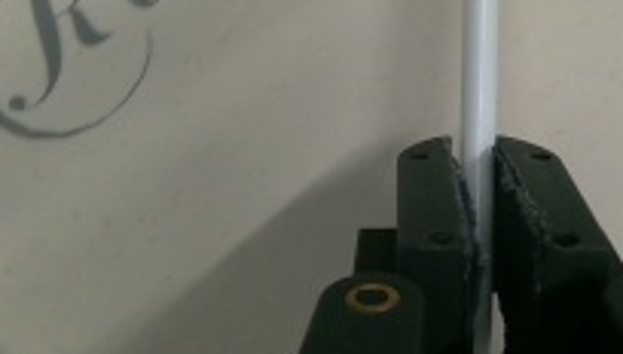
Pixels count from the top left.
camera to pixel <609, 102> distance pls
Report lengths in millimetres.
126 millimeters
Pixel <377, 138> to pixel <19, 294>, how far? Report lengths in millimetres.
64 millimeters
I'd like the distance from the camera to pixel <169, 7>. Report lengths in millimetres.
128 millimeters
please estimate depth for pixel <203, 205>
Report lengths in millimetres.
118 millimeters
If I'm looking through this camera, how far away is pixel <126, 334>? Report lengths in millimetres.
112 millimeters
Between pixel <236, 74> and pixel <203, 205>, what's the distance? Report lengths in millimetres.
25 millimeters
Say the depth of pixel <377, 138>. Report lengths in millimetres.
123 millimeters
